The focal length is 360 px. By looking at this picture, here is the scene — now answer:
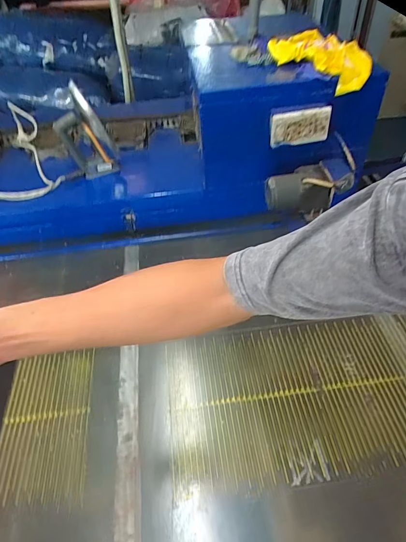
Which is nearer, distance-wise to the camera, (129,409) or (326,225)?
(326,225)

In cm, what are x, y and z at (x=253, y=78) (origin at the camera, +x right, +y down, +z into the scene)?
(12.1, -46.3, 86.5)

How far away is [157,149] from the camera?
1.11 meters

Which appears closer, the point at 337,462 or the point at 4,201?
the point at 337,462

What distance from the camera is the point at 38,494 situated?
580 millimetres

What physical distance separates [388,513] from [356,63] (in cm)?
106.2

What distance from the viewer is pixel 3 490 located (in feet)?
1.89

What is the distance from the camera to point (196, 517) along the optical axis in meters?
0.54

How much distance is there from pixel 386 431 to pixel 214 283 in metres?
0.46

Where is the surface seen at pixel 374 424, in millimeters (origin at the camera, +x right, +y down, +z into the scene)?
(300, 267, 629)

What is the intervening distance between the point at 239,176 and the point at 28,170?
1.940 ft

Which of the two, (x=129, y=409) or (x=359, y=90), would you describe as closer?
(x=129, y=409)

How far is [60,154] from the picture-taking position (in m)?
1.01

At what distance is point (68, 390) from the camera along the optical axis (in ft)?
2.20

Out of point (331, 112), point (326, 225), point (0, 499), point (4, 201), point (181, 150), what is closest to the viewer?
point (326, 225)

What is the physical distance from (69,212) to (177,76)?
6.658 feet

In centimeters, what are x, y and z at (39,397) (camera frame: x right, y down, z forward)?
(-30.1, 23.2, 66.4)

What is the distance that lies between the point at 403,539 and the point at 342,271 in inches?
35.49

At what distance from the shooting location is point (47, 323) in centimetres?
36.3

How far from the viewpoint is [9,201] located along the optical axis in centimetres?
88.2

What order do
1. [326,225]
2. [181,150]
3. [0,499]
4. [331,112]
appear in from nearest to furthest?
[326,225] < [0,499] < [331,112] < [181,150]

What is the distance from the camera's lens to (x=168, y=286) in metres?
0.38

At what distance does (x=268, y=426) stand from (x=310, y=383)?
0.381ft
